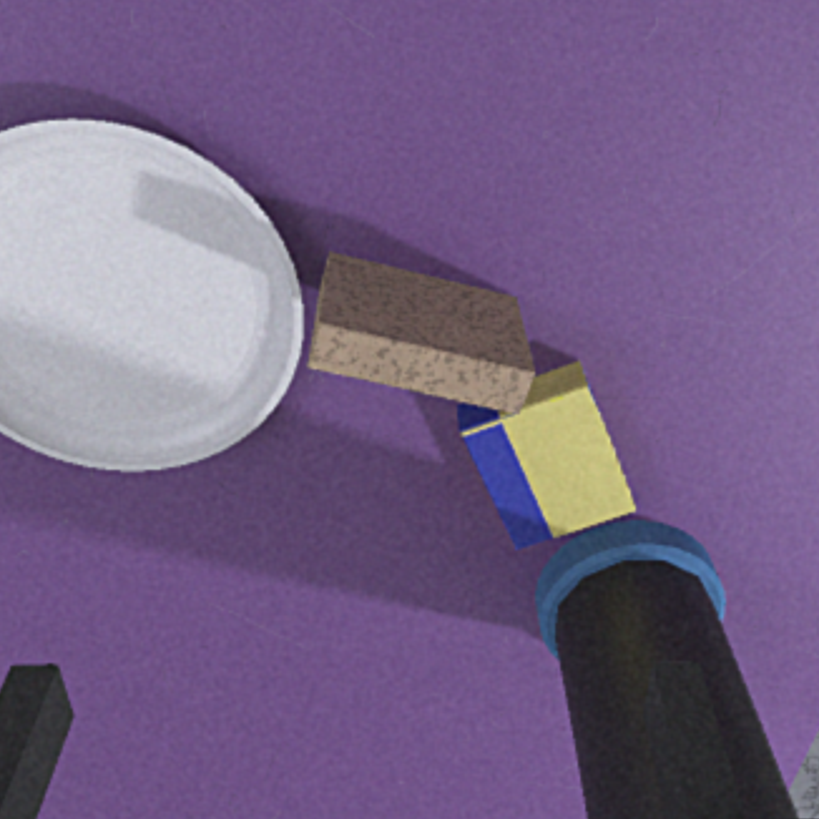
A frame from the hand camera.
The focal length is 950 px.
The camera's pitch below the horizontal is 57°.
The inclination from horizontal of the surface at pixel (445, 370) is 0°.
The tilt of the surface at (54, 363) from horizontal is 0°.
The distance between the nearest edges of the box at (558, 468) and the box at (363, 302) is 2.5 cm.
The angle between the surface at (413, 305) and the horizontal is 90°.
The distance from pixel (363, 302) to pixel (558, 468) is 12.2 cm.
